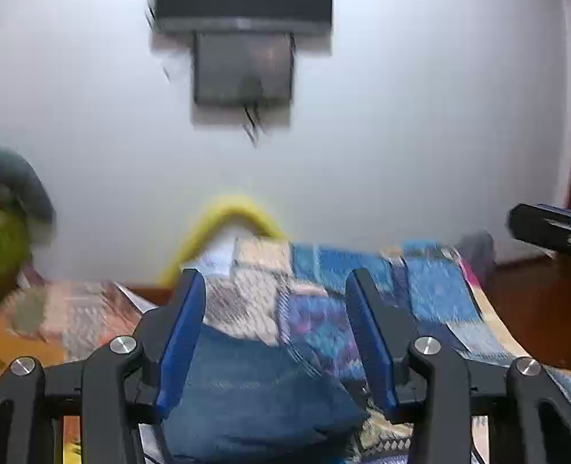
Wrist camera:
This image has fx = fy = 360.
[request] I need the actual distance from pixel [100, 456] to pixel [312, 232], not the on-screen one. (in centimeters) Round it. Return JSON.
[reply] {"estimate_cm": 157}
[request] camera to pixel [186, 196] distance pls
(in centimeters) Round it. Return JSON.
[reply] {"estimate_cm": 145}
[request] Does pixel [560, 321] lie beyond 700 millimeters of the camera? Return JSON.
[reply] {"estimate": true}
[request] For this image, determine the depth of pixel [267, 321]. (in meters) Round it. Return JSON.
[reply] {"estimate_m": 0.67}
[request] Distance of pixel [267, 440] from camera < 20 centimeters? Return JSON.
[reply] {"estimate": false}
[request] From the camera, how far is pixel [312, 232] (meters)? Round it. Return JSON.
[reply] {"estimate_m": 1.61}
